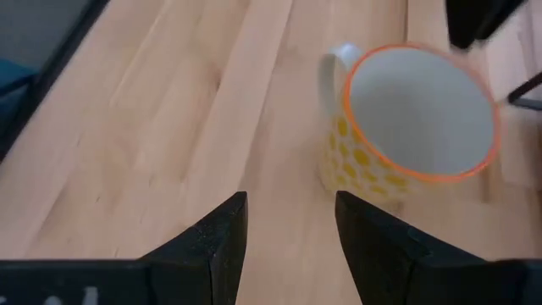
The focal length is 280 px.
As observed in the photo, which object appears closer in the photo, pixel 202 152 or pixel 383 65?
pixel 383 65

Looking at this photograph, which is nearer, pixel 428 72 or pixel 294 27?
pixel 428 72

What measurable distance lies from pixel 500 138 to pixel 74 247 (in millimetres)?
386

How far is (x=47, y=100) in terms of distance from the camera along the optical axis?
24.3 cm

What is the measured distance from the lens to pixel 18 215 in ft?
0.666

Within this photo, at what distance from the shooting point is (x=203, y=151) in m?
0.237

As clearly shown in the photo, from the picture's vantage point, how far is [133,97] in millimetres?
252

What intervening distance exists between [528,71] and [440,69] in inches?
9.57

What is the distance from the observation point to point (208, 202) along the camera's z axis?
21.9cm

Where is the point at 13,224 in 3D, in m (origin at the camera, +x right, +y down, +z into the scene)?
(-0.190, 0.052, 0.200)

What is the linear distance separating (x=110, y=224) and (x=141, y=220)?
23 mm

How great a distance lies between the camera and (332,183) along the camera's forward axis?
0.203 meters

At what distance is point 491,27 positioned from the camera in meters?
0.167

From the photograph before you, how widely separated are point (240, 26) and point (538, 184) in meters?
0.329

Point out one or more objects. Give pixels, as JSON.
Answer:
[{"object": "mug", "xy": [406, 119]}]

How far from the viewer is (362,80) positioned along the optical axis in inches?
6.06

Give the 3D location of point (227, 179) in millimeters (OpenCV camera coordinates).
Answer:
(-36, 21, 228)

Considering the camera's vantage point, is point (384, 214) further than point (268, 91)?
No
